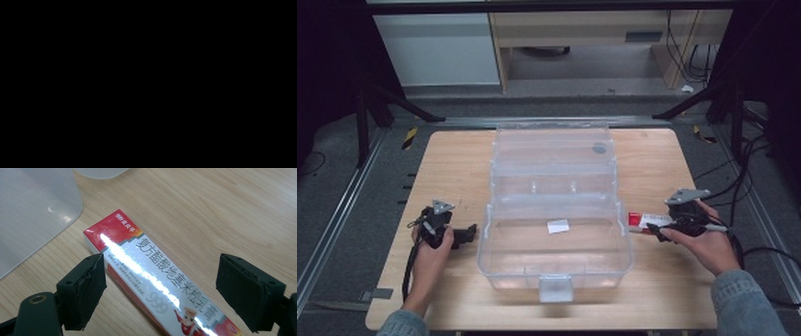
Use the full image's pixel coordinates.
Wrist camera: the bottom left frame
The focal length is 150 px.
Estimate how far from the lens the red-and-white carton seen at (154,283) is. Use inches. Estimated at 4.6 in.
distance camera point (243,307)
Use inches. Looks like 2.8 in.
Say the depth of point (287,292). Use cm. 15.1 cm.
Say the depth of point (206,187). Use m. 0.196 m or so.
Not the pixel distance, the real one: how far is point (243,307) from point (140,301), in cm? approx 6.6 cm
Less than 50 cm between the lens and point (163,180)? yes
